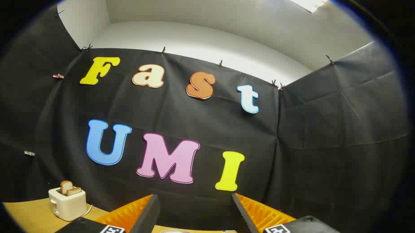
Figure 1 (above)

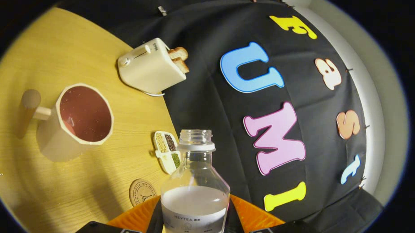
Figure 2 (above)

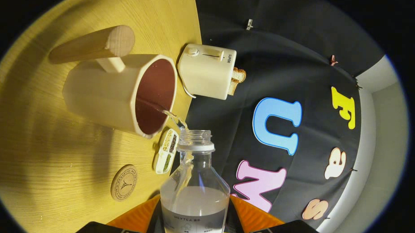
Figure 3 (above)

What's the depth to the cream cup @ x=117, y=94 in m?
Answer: 0.074
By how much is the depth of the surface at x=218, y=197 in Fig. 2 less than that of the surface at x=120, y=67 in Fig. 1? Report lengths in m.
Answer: 0.854
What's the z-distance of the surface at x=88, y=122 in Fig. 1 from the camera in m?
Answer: 0.741
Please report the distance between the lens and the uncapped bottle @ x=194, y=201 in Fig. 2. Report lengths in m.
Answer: 0.090
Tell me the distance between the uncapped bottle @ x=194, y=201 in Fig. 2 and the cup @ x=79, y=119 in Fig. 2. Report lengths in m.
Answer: 0.170
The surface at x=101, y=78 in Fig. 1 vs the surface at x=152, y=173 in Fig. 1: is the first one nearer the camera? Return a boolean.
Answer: false
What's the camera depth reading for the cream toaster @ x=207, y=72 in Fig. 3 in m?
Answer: 0.396
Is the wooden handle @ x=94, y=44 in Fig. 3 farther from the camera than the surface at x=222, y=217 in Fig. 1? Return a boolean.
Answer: false
